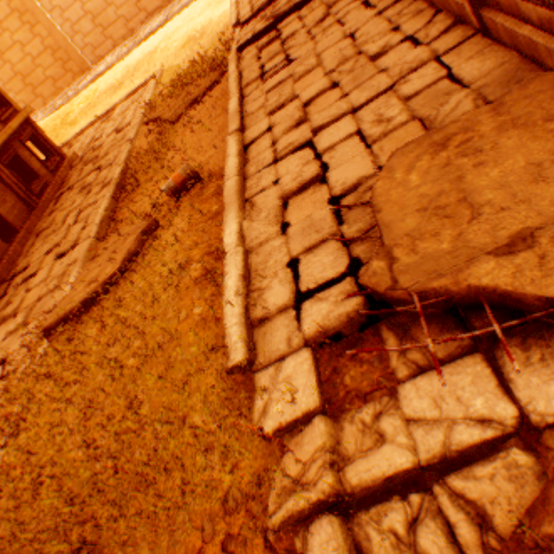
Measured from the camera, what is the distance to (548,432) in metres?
4.55

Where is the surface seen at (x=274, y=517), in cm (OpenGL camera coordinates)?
(-6, -222, -537)

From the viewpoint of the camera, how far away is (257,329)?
717 cm

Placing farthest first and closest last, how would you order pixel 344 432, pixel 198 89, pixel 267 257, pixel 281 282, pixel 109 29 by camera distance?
pixel 109 29 → pixel 198 89 → pixel 267 257 → pixel 281 282 → pixel 344 432

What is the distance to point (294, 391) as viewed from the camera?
5.93 meters

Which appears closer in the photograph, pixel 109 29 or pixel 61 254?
pixel 61 254

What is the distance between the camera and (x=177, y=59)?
2822 centimetres

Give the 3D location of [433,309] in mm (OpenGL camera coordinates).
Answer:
(1477, -275, -5438)

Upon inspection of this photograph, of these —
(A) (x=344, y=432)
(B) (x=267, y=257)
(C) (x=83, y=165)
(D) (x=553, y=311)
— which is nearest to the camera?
(D) (x=553, y=311)

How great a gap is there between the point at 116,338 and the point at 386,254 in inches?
196

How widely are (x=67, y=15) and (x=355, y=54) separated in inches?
1637

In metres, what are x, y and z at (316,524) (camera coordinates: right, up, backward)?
(0.31, -2.13, -5.05)

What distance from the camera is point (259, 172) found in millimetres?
10476

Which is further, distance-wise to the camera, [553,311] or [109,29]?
[109,29]

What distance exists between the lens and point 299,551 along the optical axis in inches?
204

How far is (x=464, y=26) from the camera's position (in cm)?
969

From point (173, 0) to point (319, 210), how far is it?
42.8 m

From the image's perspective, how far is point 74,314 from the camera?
11.0 meters

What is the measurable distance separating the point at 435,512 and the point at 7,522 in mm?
6172

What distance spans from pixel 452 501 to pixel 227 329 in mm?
3498

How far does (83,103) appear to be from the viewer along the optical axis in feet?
112

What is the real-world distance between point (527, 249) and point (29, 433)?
8000mm

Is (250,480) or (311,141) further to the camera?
(311,141)
